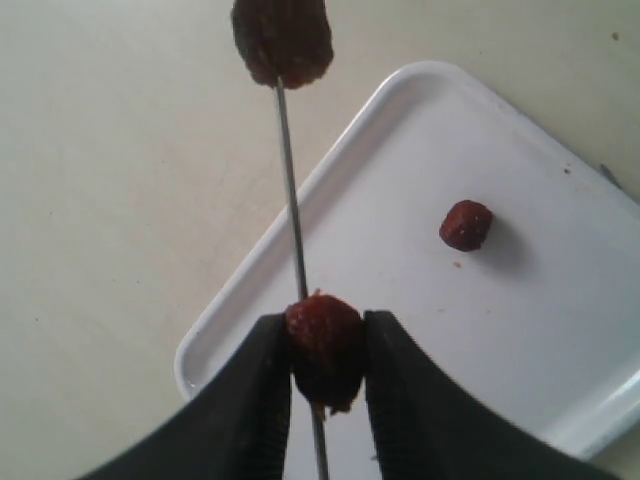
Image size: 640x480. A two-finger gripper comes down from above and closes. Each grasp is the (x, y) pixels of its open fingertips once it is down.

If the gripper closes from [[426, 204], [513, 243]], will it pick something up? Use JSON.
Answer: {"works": true}

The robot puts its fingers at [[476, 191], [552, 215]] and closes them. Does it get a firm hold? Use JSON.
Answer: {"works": false, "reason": "finger_hits_object"}

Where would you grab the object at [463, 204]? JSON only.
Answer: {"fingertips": [[433, 196], [505, 253]]}

